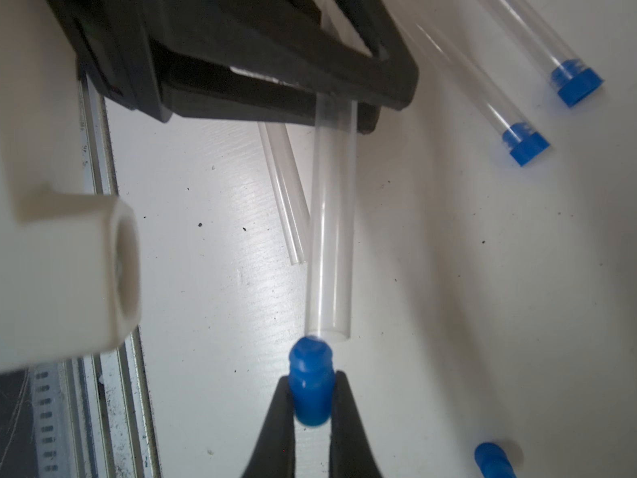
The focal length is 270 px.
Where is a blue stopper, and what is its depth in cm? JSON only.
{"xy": [310, 377], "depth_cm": 8.2}
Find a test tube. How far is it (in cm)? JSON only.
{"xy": [574, 79], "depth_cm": 14.5}
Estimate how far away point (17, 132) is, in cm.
5.3
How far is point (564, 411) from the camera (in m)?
0.149
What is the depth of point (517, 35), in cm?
16.4
